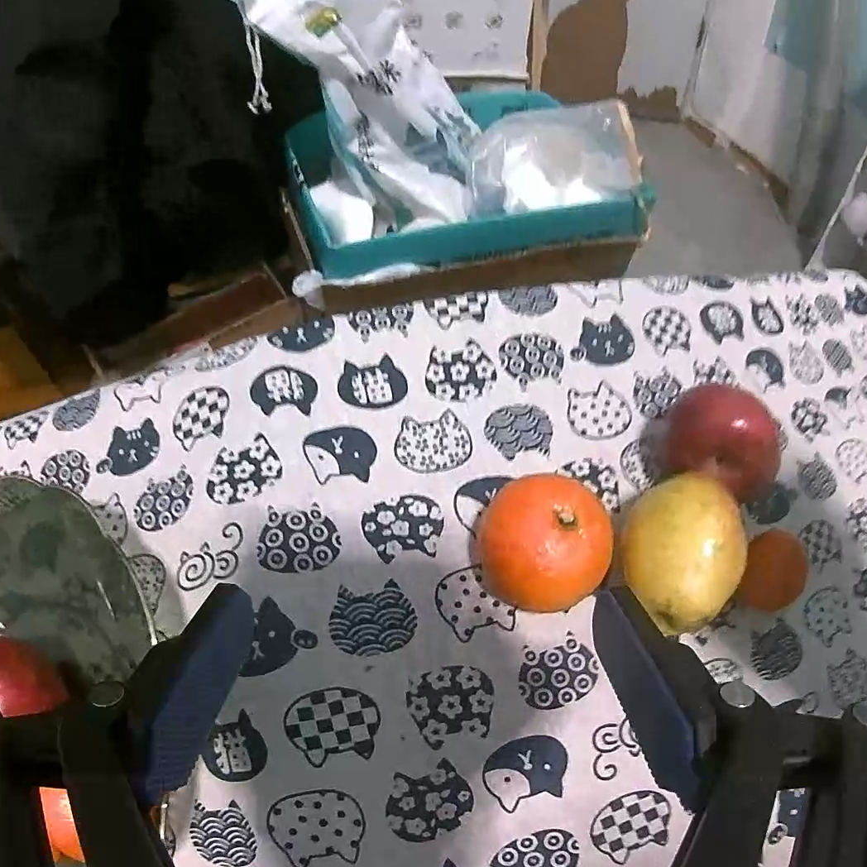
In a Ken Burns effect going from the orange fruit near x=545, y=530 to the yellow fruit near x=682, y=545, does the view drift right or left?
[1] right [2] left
1

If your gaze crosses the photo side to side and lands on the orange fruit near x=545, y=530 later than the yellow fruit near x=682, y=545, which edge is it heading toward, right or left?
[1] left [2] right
1

